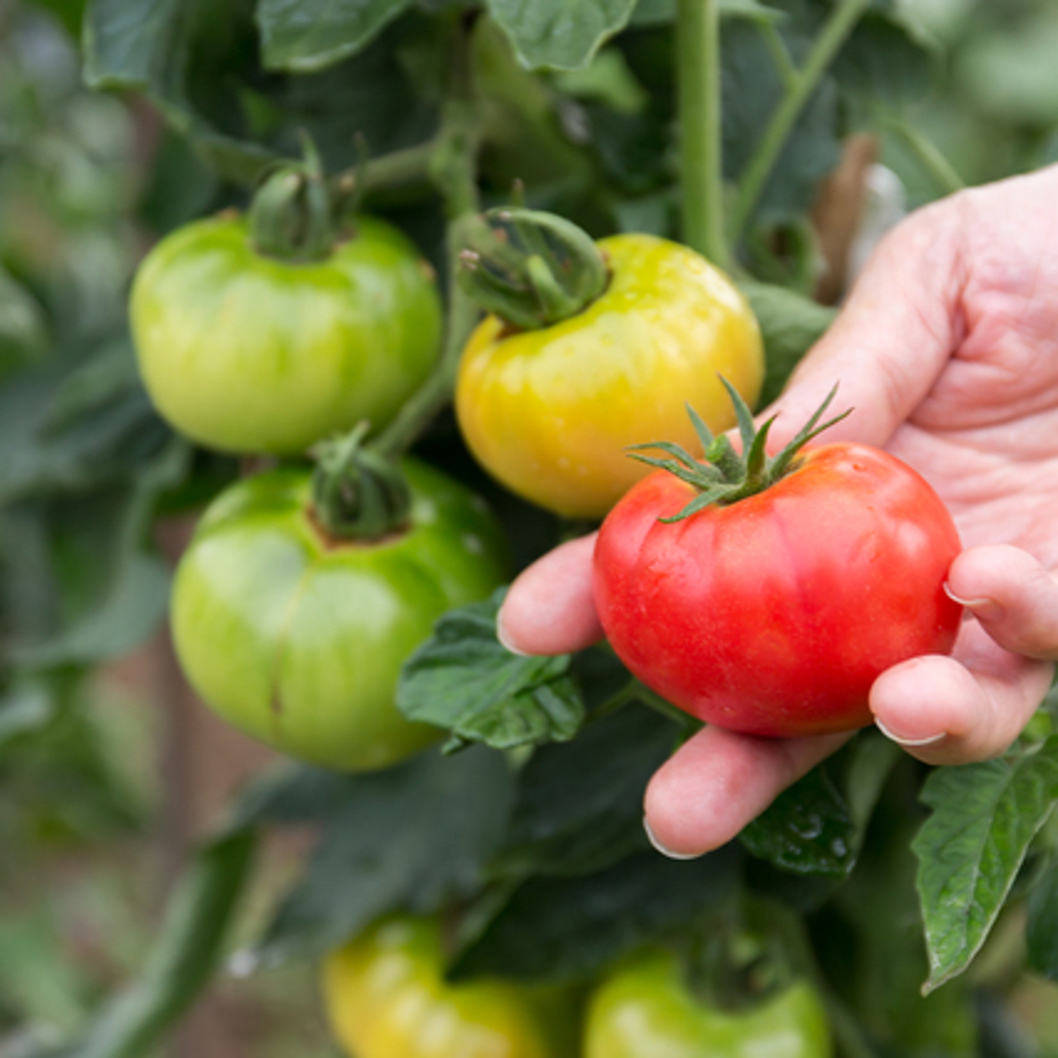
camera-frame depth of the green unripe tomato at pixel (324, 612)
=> 0.443 m
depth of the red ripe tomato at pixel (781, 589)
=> 0.351 m
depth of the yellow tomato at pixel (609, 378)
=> 0.399 m
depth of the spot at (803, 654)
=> 0.352 m
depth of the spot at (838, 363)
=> 0.406 m
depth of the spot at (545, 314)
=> 0.411 m
